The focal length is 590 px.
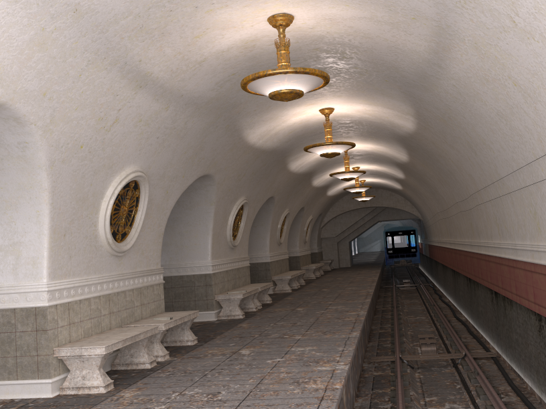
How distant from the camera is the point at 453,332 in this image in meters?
13.4

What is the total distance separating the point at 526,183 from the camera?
7.32 m

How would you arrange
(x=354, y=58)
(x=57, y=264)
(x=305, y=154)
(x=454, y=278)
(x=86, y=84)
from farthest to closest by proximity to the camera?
(x=454, y=278) > (x=305, y=154) > (x=354, y=58) > (x=57, y=264) > (x=86, y=84)

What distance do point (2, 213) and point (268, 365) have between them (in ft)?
11.5

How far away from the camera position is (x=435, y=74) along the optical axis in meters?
7.43

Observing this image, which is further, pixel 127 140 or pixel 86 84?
pixel 127 140

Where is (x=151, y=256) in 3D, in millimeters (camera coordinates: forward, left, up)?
(9383, 1908, -808)

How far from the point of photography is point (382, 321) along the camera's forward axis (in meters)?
17.6

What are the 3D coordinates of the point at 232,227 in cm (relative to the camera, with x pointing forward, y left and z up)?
(1356, 93, -52)

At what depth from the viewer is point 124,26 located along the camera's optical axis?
573 cm

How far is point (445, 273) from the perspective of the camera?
22.6 meters

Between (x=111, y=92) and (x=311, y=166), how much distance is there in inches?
454

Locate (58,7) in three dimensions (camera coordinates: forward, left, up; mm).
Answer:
(4924, 1756, 1620)

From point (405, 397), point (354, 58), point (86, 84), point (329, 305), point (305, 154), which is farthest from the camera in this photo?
point (305, 154)

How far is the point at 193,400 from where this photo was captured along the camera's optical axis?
5833 mm

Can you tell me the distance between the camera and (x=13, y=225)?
21.8ft

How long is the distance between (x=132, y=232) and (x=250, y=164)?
15.8ft

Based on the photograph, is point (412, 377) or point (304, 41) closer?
point (304, 41)

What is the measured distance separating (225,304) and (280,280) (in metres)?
6.00

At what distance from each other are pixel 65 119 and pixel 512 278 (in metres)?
7.03

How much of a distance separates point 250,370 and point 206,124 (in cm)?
399

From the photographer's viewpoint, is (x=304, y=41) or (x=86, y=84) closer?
(x=86, y=84)

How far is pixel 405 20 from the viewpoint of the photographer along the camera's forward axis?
6.16m
